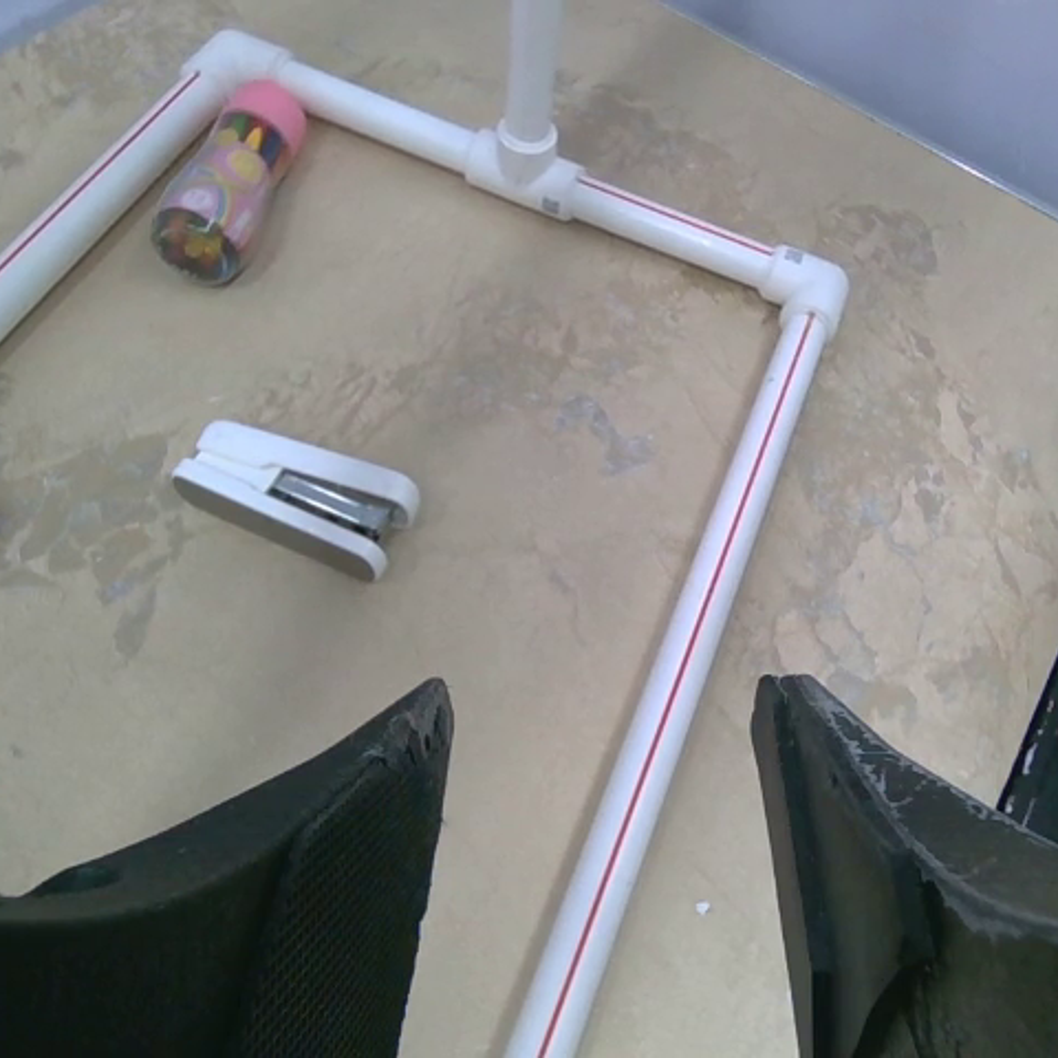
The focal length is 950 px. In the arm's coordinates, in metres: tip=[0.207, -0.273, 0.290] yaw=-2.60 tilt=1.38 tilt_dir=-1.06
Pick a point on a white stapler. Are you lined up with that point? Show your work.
White stapler: at (292, 490)
Going straight down, the gripper lands at: (546, 945)
Offset right in the picture ≈ -0.128 m
Offset up in the picture ≈ 0.185 m
Picture right, in the arm's axes = (cos(yaw), sin(yaw)) = (cos(-2.60), sin(-2.60)) = (-0.857, -0.516)
Picture up, in the arm's axes = (-sin(yaw), cos(yaw)) = (0.516, -0.857)
Move = offset right · picture right + offset up · picture up = -0.128 · (-0.857, -0.516) + 0.185 · (0.516, -0.857) = (0.205, -0.092) m
Goal = tip + move = (0.207, -0.273) + (0.205, -0.092) = (0.412, -0.365) m
Distance to move = √(0.205² + (-0.092)²) = 0.225 m
Lined up (within 0.02 m)? 0.225 ≥ 0.02, so no
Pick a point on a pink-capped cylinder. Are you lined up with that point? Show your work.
Pink-capped cylinder: at (214, 203)
Going straight down, the gripper lands at: (546, 945)
Offset right in the picture ≈ -0.192 m
Offset up in the picture ≈ 0.333 m
Picture right, in the arm's axes = (cos(yaw), sin(yaw)) = (cos(-2.60), sin(-2.60)) = (-0.857, -0.516)
Picture up, in the arm's axes = (-sin(yaw), cos(yaw)) = (0.516, -0.857)
Move = offset right · picture right + offset up · picture up = -0.192 · (-0.857, -0.516) + 0.333 · (0.516, -0.857) = (0.336, -0.186) m
Goal = tip + move = (0.207, -0.273) + (0.336, -0.186) = (0.543, -0.459) m
Distance to move = √(0.336² + (-0.186)²) = 0.384 m
Lined up (within 0.02 m)? 0.384 ≥ 0.02, so no
